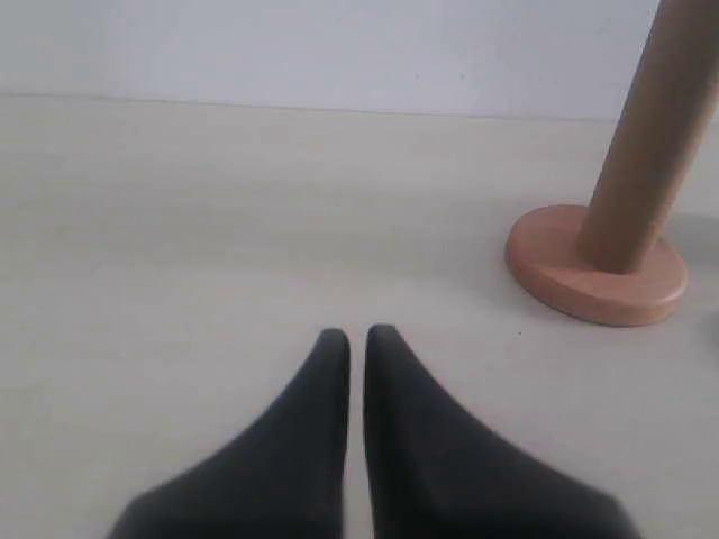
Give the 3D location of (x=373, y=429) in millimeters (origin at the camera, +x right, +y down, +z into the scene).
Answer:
(3, 35, 104)

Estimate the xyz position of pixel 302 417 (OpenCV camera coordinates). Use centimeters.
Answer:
(-0.8, 2.5, 7.9)

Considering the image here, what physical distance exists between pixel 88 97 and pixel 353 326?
0.48 meters

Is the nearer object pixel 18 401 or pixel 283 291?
pixel 18 401

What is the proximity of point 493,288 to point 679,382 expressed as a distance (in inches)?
5.05

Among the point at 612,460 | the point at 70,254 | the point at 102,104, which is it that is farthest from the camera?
the point at 102,104

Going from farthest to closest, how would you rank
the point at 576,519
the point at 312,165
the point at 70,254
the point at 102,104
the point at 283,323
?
the point at 102,104, the point at 312,165, the point at 70,254, the point at 283,323, the point at 576,519

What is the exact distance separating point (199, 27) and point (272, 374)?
433 mm

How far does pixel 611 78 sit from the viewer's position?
0.65m

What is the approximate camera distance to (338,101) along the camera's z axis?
2.165 feet

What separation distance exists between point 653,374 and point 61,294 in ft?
1.27

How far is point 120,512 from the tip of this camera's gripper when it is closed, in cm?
20.1

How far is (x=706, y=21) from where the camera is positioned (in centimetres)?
30.8

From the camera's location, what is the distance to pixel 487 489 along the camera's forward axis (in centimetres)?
5.8

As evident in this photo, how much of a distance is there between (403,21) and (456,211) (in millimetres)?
245

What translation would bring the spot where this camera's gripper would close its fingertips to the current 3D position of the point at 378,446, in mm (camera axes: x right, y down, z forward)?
(2, 3, -23)

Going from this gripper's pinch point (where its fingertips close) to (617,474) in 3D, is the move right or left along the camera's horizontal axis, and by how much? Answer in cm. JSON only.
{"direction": "right", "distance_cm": 13.3}

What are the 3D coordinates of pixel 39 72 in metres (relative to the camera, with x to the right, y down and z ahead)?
(-0.357, -0.194, 0.630)

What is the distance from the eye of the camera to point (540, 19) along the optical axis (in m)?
0.61

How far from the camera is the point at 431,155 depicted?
1.916 feet

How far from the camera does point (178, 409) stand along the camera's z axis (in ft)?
1.01

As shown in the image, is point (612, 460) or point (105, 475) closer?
point (105, 475)

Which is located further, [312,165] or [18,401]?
[312,165]

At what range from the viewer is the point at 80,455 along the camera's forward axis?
0.922 feet

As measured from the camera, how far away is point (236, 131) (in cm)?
60.2

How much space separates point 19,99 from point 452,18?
1.630 ft

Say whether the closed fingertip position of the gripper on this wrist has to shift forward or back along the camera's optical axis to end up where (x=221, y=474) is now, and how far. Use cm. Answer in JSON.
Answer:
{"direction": "back", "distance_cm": 5.7}
